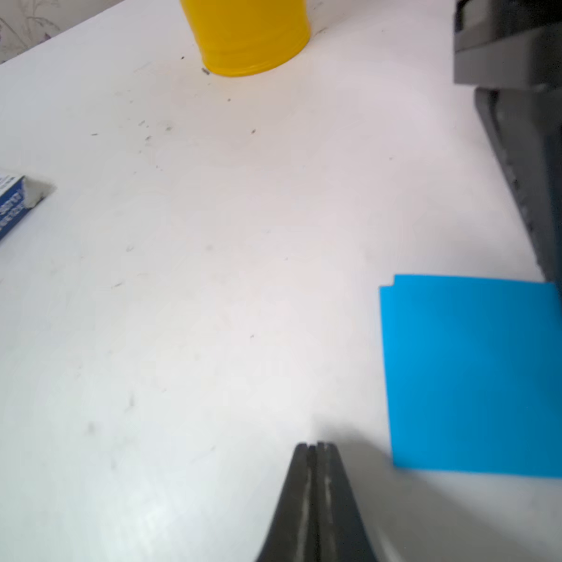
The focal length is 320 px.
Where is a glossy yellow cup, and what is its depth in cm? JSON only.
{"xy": [251, 34], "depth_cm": 21.7}
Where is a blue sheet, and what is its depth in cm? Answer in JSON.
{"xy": [508, 400], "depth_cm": 10.0}
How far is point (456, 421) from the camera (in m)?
0.099
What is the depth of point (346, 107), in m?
0.195
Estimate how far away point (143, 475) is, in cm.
10.9
